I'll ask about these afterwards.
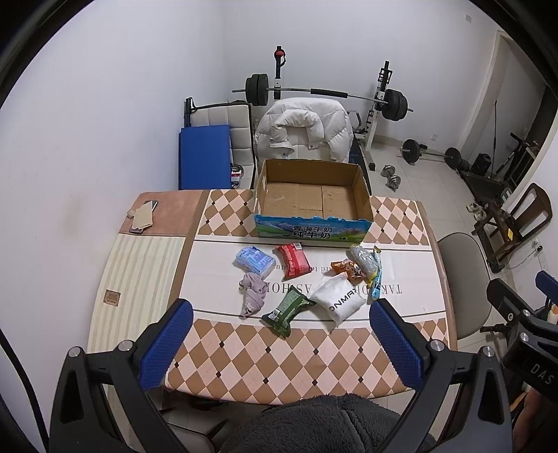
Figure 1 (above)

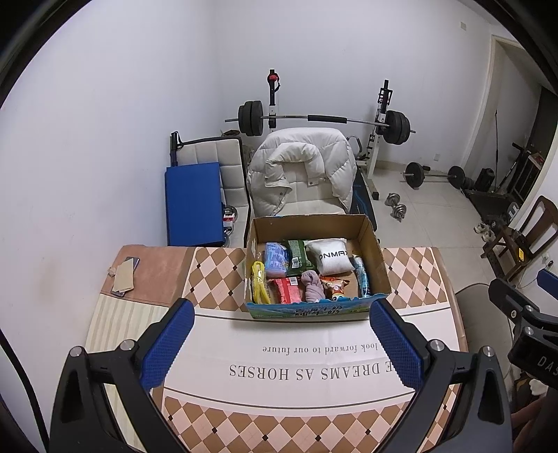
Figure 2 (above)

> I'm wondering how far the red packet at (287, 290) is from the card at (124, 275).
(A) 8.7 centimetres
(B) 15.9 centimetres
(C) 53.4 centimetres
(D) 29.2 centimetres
C
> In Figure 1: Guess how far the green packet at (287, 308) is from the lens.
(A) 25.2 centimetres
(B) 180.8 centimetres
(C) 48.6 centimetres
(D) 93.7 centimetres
C
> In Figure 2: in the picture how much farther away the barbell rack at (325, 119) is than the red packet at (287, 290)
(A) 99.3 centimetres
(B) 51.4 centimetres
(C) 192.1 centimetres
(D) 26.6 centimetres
A
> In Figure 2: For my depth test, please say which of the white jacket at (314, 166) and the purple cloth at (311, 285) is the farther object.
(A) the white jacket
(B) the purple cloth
A
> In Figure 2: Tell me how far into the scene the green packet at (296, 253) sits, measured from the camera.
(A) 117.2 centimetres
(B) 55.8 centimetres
B
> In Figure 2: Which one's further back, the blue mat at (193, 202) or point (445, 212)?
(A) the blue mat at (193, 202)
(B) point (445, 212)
B
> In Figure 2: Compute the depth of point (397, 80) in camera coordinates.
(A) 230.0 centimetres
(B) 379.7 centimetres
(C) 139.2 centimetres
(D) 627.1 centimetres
C
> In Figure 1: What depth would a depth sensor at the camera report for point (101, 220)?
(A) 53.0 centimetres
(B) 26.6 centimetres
A
